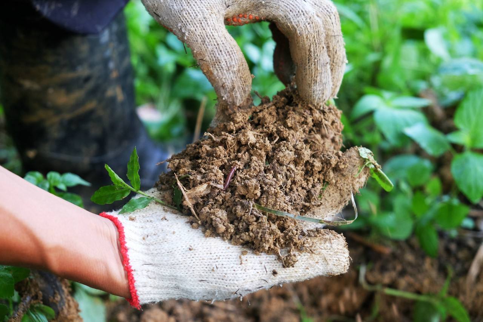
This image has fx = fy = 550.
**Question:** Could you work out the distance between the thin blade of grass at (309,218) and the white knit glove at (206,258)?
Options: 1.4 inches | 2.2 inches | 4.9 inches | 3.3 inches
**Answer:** 3.3 inches

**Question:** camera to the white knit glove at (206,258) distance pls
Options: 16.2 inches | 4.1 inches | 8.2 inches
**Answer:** 16.2 inches

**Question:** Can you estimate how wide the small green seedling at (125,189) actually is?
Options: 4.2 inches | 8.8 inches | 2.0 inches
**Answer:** 2.0 inches

